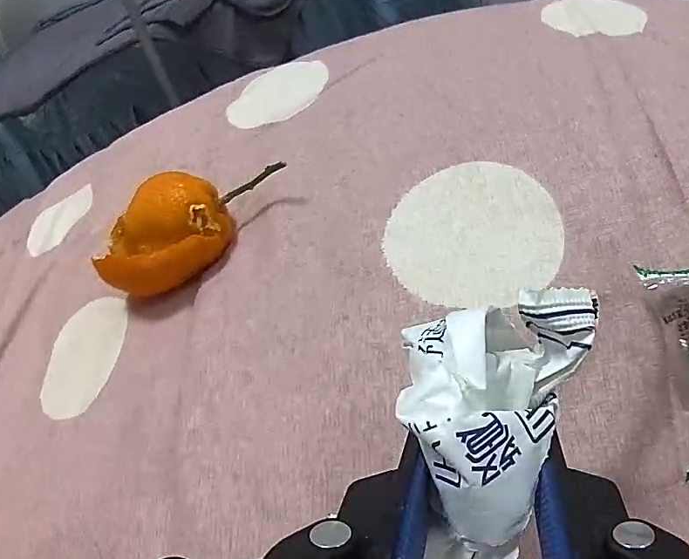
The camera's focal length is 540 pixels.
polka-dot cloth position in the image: (309, 394)
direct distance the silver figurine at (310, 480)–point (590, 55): Can't see any silver figurine.
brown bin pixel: Not visible.
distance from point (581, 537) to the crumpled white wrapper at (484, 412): 3.1 centimeters.
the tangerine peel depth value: 23.8 centimeters.
